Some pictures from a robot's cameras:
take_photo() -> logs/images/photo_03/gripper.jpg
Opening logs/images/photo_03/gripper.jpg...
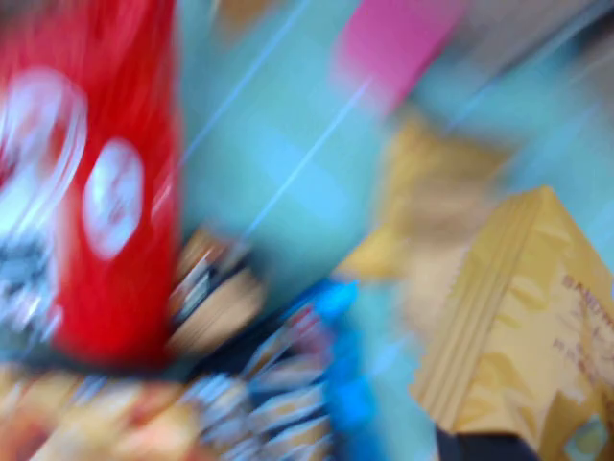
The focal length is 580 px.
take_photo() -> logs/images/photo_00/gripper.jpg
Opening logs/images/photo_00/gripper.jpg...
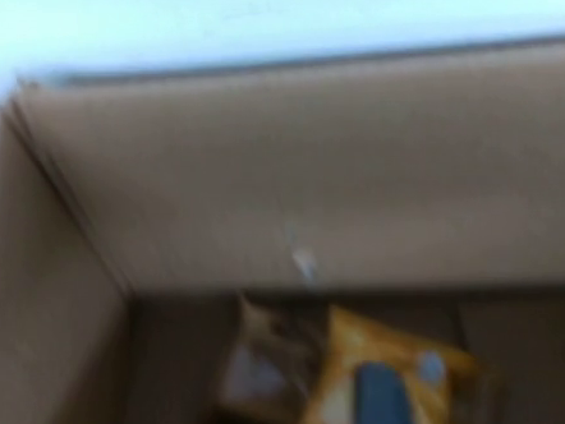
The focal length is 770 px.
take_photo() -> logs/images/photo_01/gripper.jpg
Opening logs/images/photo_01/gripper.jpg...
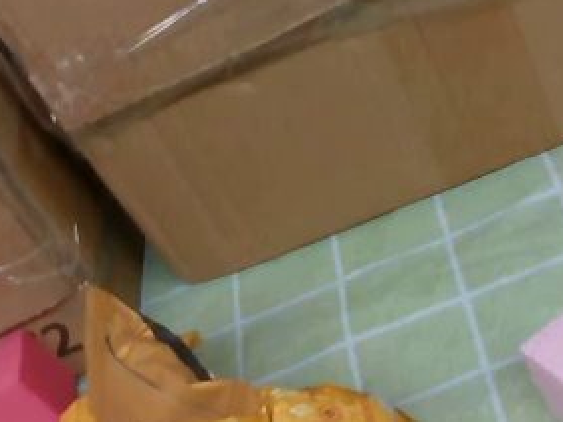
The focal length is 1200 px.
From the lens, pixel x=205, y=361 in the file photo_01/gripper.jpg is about 19.9 in away.
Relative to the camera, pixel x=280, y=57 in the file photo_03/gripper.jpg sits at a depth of 12.2 in.
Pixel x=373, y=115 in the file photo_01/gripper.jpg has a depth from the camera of 19.5 in.
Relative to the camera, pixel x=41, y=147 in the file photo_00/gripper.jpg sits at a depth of 11.4 in.
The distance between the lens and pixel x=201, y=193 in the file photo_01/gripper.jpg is 20.2 in.
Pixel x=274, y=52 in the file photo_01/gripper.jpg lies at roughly 18.6 in from the camera.
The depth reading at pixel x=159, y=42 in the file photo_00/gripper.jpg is 10.7 in.
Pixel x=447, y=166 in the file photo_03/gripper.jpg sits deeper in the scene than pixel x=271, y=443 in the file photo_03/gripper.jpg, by 1.6 in.
